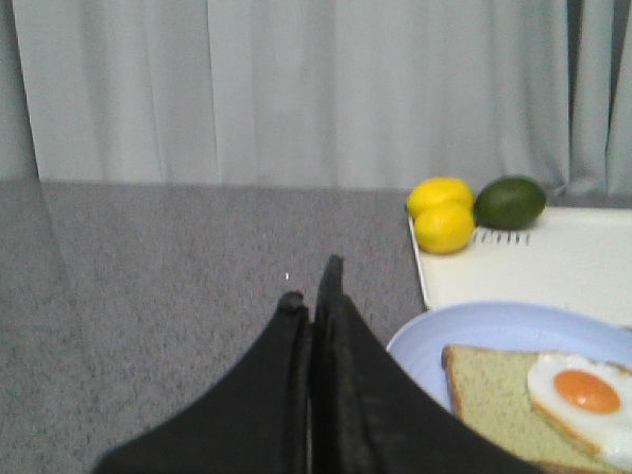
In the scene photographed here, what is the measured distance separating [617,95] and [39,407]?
2.526 feet

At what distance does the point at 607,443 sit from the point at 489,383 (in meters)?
0.081

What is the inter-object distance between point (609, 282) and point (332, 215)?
1.091 feet

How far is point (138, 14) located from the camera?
2.328 feet

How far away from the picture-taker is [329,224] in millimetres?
677

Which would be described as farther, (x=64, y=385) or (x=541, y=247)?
(x=541, y=247)

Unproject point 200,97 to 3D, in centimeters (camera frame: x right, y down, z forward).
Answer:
(-16.9, -20.4, 75.4)

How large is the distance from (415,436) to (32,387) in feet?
1.399

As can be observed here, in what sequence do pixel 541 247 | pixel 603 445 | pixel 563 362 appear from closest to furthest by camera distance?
pixel 603 445
pixel 563 362
pixel 541 247

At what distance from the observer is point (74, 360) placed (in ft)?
1.445

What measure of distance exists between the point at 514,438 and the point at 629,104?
1.905ft

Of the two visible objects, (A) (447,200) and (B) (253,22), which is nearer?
(A) (447,200)

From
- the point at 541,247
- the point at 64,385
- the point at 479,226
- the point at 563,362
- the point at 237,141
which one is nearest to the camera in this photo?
the point at 563,362

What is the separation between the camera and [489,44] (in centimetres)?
70.1

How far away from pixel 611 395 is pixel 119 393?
0.348 metres

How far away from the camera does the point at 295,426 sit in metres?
0.074

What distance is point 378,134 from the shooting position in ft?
2.526

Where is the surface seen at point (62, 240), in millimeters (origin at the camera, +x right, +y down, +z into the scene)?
(-308, 4, 640)

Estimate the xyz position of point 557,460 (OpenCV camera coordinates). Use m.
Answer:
(0.143, 0.132, 0.316)

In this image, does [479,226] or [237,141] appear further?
[237,141]

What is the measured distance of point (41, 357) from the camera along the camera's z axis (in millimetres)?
445

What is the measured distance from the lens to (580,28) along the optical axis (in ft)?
2.230

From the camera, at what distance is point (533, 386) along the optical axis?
0.364 metres
